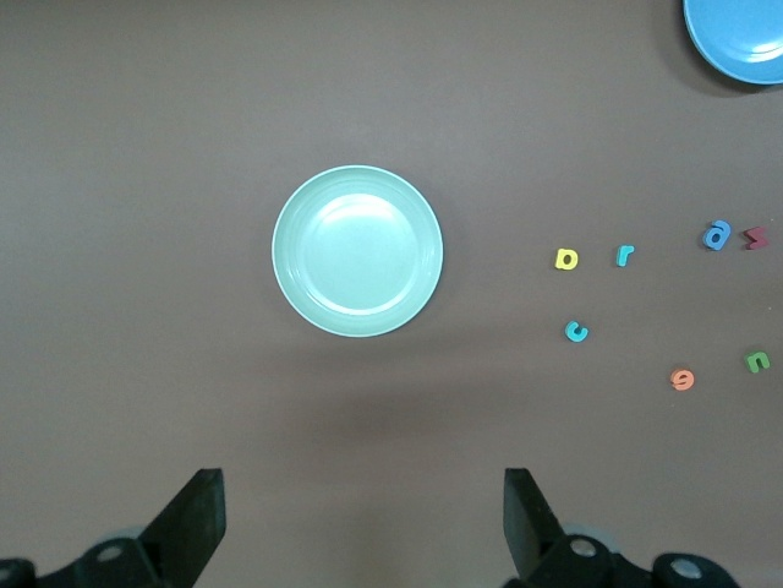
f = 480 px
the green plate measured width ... 196 millimetres
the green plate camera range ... 567 millimetres
